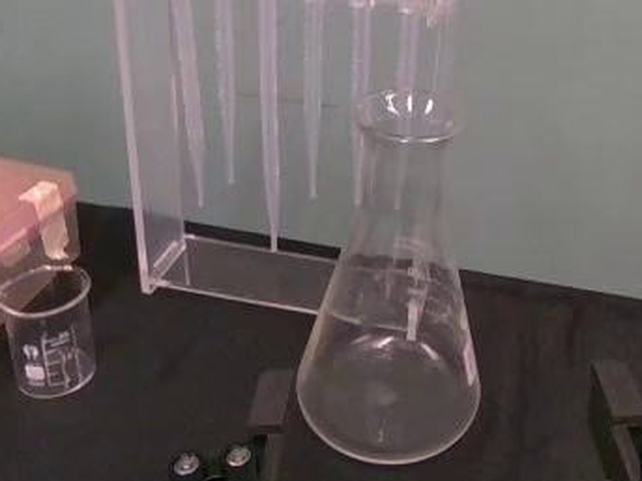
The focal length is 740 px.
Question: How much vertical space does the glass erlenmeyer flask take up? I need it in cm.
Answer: ~14.9 centimetres

